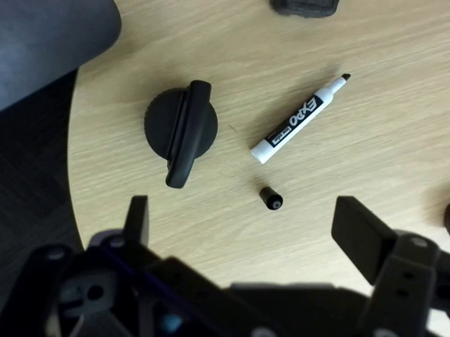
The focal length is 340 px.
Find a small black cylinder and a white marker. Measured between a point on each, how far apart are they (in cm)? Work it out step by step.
Small black cylinder: pixel (271, 197), depth ~ 35.3 cm
White marker: pixel (271, 144), depth ~ 33.8 cm
Difference across the image ~ 5.3 cm
Depth difference = 35.3 - 33.8 = 1.5 cm
Distance = sqrt(difference across the image**2 + depth difference**2) = sqrt(5.3**2 + 1.5**2) = 5.5 cm
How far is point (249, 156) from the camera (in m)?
0.358
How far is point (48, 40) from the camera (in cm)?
22.5
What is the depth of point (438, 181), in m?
0.401
